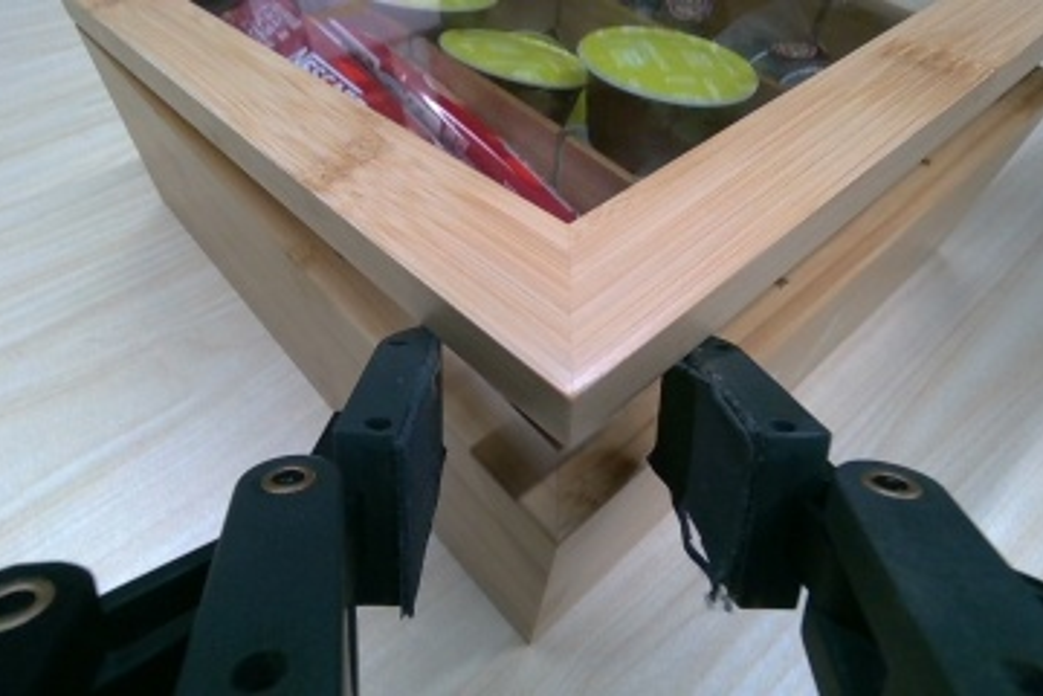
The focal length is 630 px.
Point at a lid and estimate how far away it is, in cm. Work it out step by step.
Location: (662, 65)
Edge pixels: (581, 44), (756, 88)
Size in the image = √((756 − 581)² + (88 − 44)²) = 180 px
Actual size ≈ 5.3 cm
Depth = focal length × actual size ÷ size in the image = 630 × 5.3 ÷ 180 = 18.6 cm
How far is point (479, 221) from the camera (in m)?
0.096
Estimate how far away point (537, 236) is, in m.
0.094
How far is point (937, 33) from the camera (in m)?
0.154
